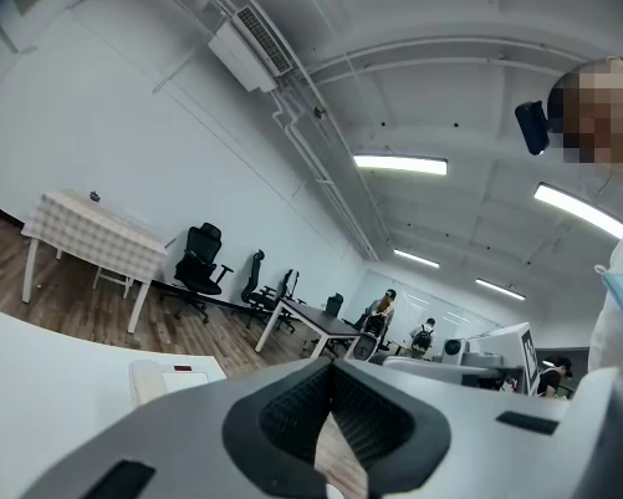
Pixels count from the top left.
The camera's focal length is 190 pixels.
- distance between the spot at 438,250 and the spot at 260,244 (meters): 4.71
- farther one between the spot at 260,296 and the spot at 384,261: spot at 384,261
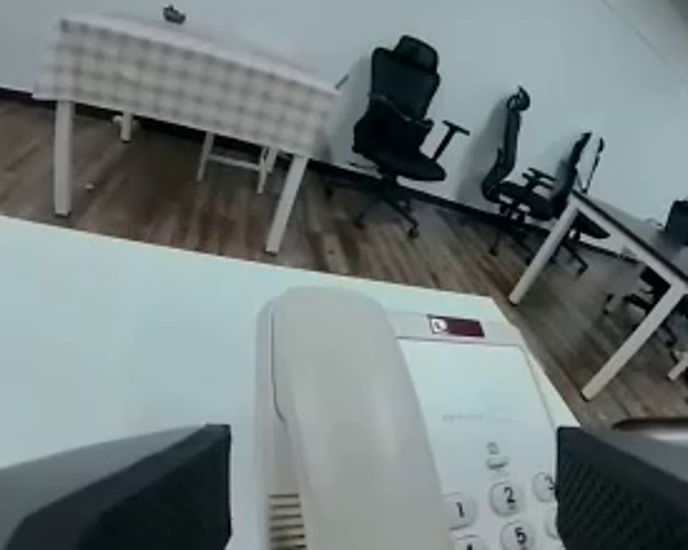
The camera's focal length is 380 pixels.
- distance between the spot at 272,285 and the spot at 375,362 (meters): 0.17
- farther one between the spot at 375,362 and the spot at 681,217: spot at 681,217
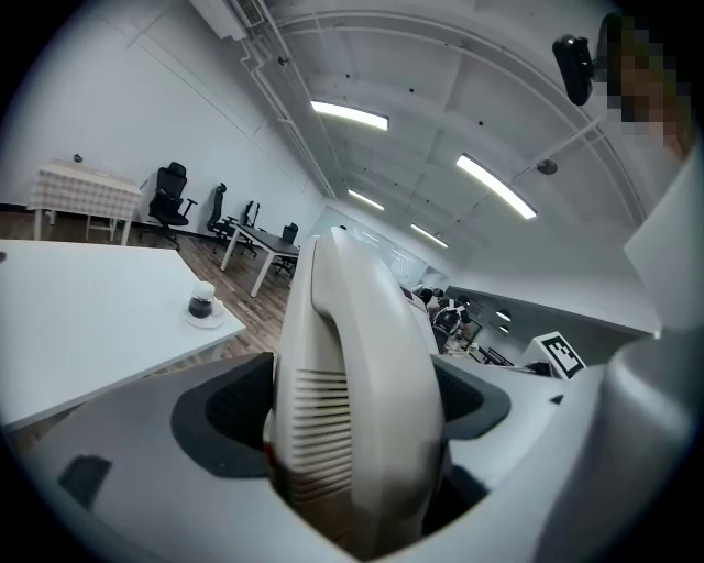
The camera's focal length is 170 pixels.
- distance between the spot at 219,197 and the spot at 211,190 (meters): 0.20
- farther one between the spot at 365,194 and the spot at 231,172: spot at 365,194
